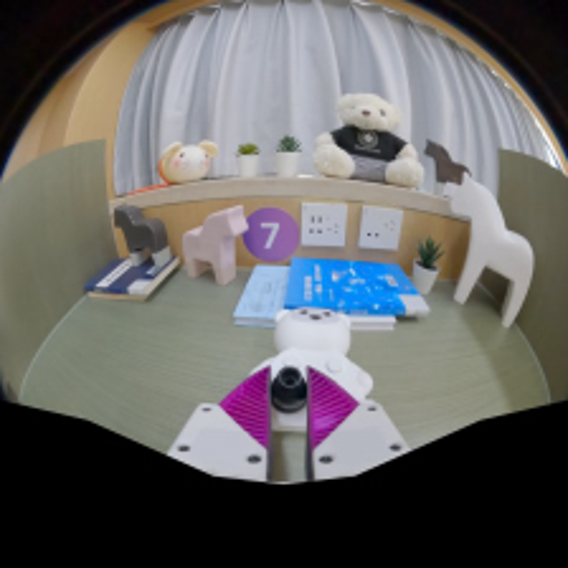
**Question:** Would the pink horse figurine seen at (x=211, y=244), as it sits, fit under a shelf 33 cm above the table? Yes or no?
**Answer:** Yes.

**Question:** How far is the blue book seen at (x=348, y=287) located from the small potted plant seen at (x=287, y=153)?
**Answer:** About 32.0 cm.

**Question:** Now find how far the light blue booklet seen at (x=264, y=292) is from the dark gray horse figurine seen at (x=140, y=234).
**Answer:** About 29.9 cm.

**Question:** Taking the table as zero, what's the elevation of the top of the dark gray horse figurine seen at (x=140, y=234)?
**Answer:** About 16.0 cm.

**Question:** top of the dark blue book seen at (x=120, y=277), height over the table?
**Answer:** About 3.1 cm.

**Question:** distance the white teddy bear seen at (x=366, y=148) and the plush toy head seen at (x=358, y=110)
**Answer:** About 9.3 cm.

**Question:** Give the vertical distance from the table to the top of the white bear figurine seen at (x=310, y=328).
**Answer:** About 6.5 cm.

